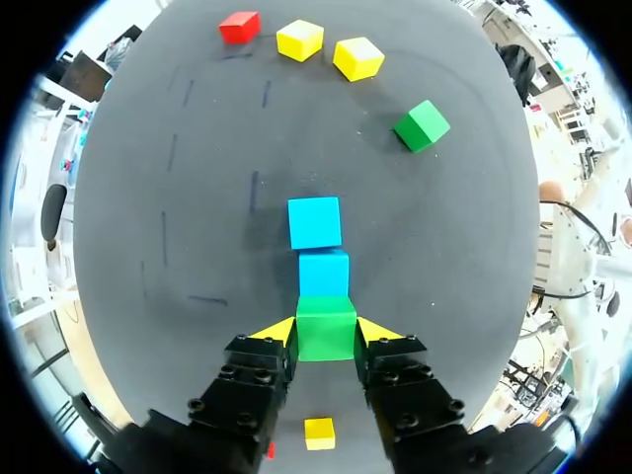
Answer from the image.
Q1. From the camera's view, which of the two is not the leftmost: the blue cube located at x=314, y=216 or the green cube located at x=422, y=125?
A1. The green cube.

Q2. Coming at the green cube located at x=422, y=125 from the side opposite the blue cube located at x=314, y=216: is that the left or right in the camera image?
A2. Right.

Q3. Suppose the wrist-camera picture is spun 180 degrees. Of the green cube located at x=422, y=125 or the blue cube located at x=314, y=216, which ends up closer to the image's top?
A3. The blue cube.

